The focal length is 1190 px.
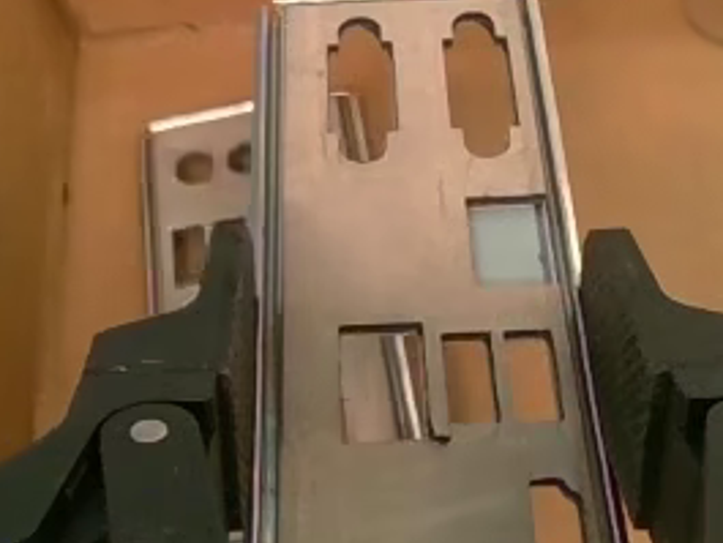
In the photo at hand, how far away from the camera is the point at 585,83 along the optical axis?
250 mm

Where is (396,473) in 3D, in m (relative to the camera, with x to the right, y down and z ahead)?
(0.004, 0.025, 0.146)

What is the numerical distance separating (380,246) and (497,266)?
1.6 cm

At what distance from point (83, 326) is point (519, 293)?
0.343 ft

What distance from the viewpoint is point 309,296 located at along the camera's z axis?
161 millimetres

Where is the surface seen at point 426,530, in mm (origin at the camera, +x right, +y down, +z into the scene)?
(8, 31, 141)

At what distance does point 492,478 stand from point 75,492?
0.174 feet

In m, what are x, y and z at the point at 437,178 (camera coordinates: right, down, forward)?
(0.011, -0.013, 0.171)

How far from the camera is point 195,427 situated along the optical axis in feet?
0.389

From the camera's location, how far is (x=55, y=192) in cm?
24.5

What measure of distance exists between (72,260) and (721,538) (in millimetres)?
166

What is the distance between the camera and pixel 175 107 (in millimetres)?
256

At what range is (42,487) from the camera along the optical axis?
4.39 inches

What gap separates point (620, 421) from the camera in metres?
0.140

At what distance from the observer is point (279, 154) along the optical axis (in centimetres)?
17.5

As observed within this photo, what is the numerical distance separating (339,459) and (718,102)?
0.449 ft

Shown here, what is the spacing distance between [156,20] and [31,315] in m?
0.078

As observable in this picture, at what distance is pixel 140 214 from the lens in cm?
24.4
